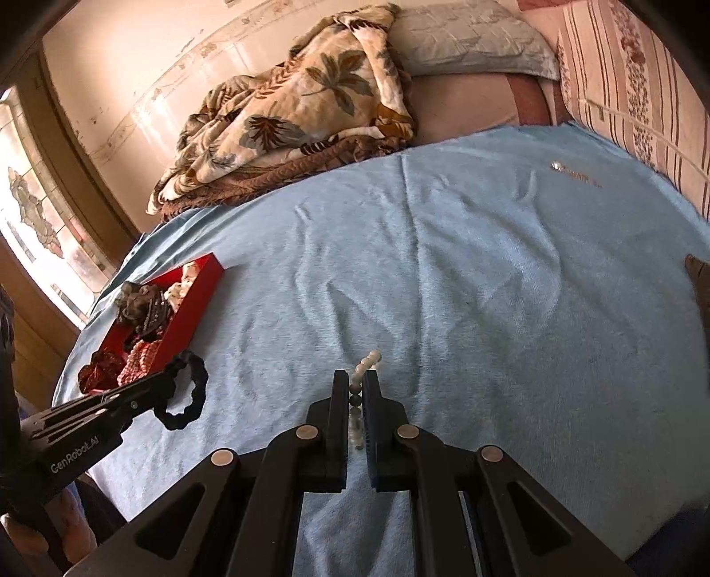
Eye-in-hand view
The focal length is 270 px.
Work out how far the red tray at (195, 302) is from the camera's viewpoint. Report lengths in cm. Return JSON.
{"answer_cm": 31.4}
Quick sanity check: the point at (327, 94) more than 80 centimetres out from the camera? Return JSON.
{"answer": false}
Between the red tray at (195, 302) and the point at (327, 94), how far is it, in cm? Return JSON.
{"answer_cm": 45.1}
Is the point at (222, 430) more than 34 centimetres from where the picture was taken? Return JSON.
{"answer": false}
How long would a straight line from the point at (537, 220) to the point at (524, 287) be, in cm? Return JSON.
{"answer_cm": 10.1}
